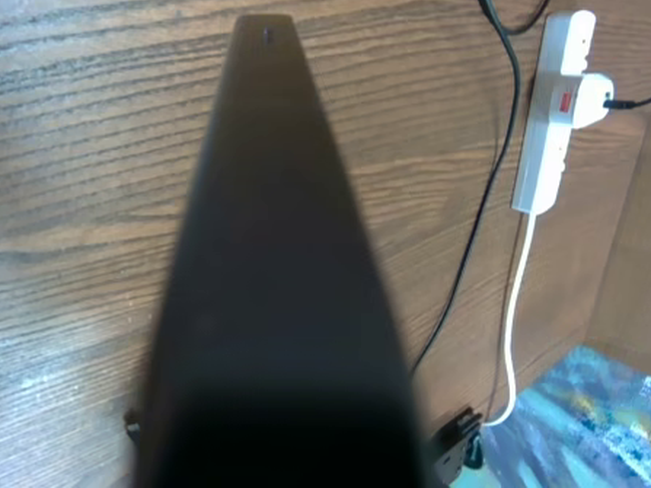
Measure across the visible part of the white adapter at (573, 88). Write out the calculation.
True size ≈ 20.2 cm
Opposite edges: (551, 206), (588, 13)
Size in the image = √((588 − 551)² + (206 − 13)²) = 197 px
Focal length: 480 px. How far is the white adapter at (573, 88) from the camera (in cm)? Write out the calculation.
Distance from the camera = focal length × true size / size in the image = 480 × 20.2 / 197 = 49.2 cm
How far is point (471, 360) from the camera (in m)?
0.593
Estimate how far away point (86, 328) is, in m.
0.263
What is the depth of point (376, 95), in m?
0.348
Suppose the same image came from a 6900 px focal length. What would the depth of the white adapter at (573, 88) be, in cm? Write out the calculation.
Distance from the camera = focal length × true size / size in the image = 6900 × 20.2 / 197 = 707.5 cm
